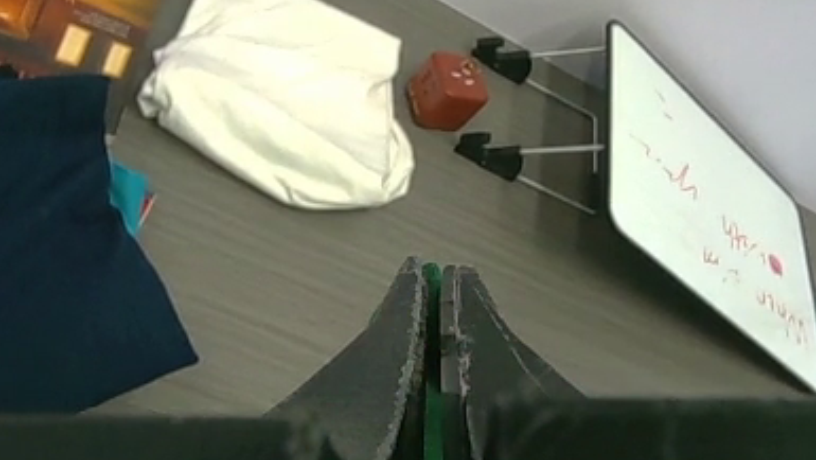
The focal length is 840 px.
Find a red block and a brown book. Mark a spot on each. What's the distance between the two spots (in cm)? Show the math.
Red block: at (446, 94), depth ≈ 80.6 cm
Brown book: at (64, 5), depth ≈ 68.7 cm
Difference across the image ≈ 32.1 cm
Depth difference = 80.6 - 68.7 = 11.9 cm
Total distance = √(difference across the image² + depth difference²) = √(32.1² + 11.9²) = 34.2 cm
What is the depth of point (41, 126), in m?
0.49
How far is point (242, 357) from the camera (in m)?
0.62
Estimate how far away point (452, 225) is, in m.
0.80
